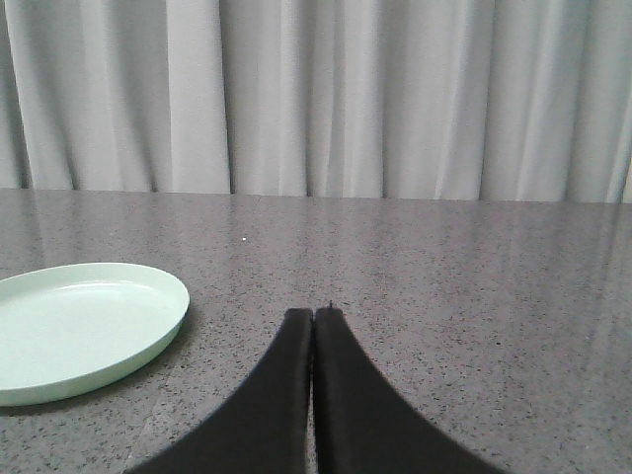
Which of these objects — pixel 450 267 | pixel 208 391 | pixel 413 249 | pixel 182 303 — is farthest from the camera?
pixel 413 249

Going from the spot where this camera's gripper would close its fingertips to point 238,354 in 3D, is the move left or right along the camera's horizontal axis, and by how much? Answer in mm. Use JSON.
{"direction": "left", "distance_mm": 54}

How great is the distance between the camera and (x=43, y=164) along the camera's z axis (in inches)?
29.72

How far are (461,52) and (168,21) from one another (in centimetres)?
42.3

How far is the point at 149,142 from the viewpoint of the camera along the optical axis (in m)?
0.75

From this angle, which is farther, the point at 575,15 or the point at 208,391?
the point at 575,15

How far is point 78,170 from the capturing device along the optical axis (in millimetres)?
763

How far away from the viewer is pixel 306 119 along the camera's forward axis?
2.515 ft

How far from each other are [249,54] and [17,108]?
1.168 feet

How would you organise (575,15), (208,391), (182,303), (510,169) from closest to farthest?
(208,391) → (182,303) → (575,15) → (510,169)

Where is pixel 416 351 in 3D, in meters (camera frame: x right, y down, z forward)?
(0.074, 0.096, 0.354)

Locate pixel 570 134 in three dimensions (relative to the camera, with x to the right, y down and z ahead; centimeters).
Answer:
(38.9, -12.9, 74.6)

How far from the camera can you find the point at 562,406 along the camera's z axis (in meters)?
0.30

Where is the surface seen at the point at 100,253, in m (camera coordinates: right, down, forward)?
(-0.225, 0.036, 0.516)

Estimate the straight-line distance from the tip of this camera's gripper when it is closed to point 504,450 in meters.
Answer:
0.20

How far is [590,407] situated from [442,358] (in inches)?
3.63

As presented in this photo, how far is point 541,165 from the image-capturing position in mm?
759

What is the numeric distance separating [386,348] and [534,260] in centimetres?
25.7

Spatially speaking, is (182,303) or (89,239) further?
(89,239)

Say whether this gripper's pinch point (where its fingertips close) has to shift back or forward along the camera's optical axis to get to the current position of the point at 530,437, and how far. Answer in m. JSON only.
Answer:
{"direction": "forward", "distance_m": 0.158}

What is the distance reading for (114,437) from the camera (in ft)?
0.89

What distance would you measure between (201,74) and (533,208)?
0.52 m

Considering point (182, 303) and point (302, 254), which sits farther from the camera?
point (302, 254)

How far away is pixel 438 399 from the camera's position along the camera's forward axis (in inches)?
12.03

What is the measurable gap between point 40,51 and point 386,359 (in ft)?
2.21

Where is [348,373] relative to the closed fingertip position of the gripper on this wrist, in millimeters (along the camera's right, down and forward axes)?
(6, -3, -35)

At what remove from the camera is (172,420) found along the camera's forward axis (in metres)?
0.28
